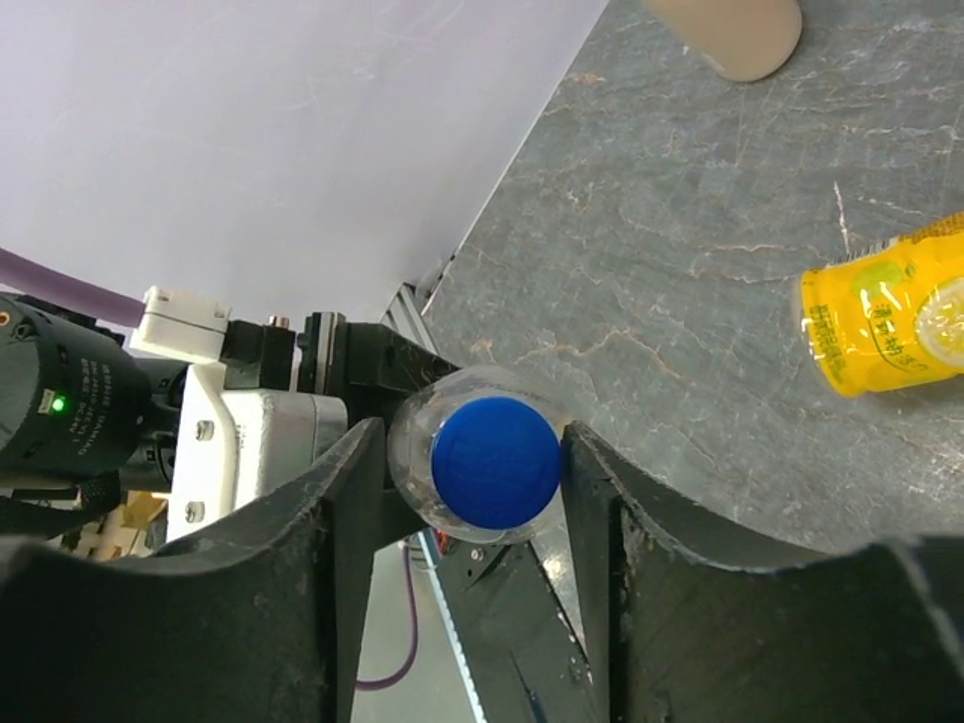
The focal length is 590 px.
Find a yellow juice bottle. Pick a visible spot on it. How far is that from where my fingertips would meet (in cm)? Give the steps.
Where the fingertips would meet: pixel (471, 433), depth ≈ 14.9 cm
Yellow juice bottle: pixel (889, 324), depth ≈ 25.3 cm
Ahead = object depth - fingertip depth = 25.3 - 14.9 = 10.4 cm
Right of the fingertips ≈ 17.9 cm
Down from the fingertips ≈ -3.4 cm
Total distance = √(ahead² + right² + down²) = √(10.4² + 17.9² + (-3.4)²) = 21.0 cm
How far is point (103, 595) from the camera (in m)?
0.041
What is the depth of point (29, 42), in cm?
51.3
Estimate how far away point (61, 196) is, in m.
0.594
